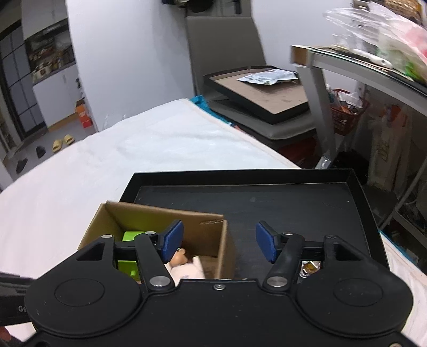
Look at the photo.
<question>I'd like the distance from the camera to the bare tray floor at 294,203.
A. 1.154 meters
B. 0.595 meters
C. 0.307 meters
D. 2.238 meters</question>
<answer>C</answer>
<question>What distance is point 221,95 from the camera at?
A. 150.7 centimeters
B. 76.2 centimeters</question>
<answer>B</answer>
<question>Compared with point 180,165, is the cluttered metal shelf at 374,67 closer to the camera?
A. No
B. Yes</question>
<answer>B</answer>
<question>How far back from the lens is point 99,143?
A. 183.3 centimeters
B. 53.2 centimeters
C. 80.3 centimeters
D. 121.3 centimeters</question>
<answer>B</answer>
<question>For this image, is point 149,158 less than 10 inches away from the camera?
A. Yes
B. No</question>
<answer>B</answer>
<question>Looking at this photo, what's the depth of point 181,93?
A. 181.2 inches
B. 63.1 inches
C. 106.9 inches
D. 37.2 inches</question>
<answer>B</answer>
